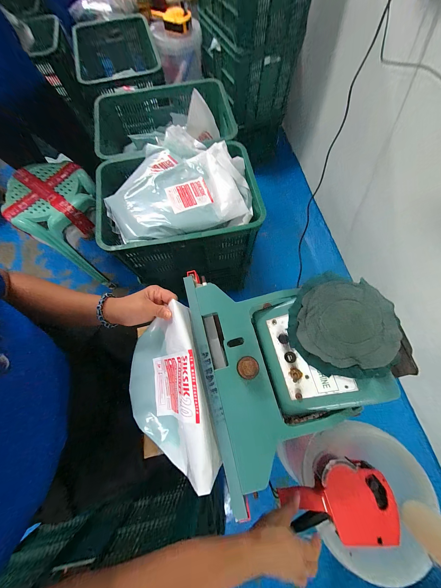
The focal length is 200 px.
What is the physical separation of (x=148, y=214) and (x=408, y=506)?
36.06 inches

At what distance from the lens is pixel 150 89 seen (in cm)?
76.7

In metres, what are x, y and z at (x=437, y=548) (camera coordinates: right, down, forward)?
(0.383, 0.448, 0.345)

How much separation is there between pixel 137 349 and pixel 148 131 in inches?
39.38

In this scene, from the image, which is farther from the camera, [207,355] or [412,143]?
[412,143]

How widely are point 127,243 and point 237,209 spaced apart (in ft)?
1.138

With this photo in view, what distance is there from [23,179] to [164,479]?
1159 mm

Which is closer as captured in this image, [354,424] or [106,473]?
[106,473]

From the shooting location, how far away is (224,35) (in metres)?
0.840

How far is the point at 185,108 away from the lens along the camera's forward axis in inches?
34.30

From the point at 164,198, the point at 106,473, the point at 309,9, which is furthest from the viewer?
the point at 309,9

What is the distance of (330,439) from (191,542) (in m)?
0.394

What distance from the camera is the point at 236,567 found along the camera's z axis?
11.13 inches

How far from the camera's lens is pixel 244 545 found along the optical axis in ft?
0.973

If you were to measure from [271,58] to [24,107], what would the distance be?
3.546ft

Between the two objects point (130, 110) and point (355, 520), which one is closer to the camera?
point (355, 520)

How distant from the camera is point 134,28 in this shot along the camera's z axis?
0.909m

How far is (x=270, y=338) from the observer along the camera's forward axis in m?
0.340

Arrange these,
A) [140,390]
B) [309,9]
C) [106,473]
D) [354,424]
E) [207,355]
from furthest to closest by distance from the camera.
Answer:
[309,9] → [354,424] → [106,473] → [140,390] → [207,355]

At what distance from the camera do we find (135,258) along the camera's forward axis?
0.630 metres

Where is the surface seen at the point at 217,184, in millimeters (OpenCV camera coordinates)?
(-8, -343, 612)

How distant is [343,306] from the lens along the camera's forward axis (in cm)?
29.5

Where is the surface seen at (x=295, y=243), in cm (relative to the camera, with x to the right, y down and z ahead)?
(46.8, -31.7, 122.0)
